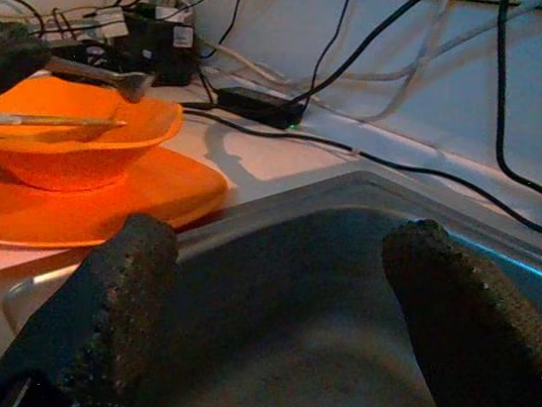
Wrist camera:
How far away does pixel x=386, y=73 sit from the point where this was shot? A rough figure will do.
around 49 cm
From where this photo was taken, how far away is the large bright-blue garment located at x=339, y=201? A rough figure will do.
no large bright-blue garment in view
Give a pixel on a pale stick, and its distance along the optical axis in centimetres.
x=30, y=119, 31 cm
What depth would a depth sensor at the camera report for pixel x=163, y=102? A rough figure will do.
around 40 cm
